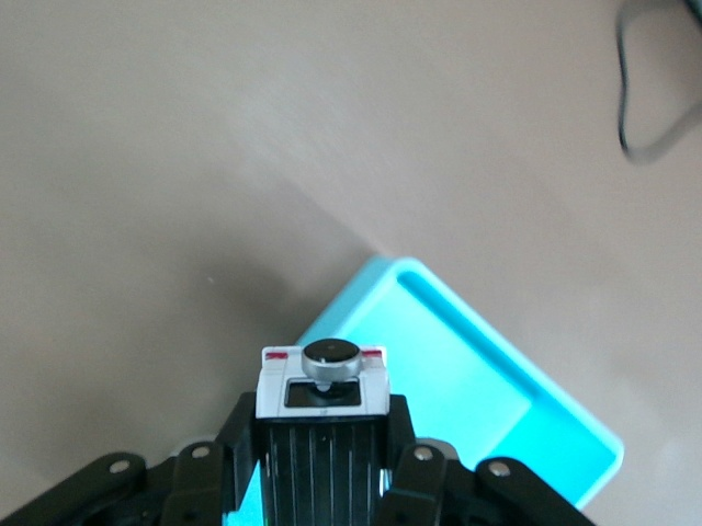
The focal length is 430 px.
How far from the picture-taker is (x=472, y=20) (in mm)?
354

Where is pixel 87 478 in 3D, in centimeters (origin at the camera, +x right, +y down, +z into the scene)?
(-6.6, 5.3, 10.4)

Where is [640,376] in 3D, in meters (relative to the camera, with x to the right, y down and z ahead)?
(0.296, 0.116, 0.435)

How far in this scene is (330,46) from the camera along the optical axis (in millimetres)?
341

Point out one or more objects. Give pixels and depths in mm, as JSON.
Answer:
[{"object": "bin", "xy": [548, 427], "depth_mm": 387}, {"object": "jeep", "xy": [323, 395], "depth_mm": 148}]

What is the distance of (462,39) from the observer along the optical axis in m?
0.35

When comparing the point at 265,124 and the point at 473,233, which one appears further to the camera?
the point at 473,233

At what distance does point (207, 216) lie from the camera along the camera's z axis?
13.69 inches

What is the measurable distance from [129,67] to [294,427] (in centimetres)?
31.4

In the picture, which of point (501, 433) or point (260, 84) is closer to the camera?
point (260, 84)

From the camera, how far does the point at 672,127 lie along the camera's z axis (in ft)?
1.30

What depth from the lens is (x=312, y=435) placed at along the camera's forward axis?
0.14 meters

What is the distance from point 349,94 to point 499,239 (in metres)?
0.18

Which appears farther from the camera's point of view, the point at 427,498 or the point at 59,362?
the point at 59,362

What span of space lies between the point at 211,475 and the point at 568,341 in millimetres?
396

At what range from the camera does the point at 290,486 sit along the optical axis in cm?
14.6

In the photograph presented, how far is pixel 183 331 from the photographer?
0.36 metres

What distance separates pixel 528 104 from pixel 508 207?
0.300ft
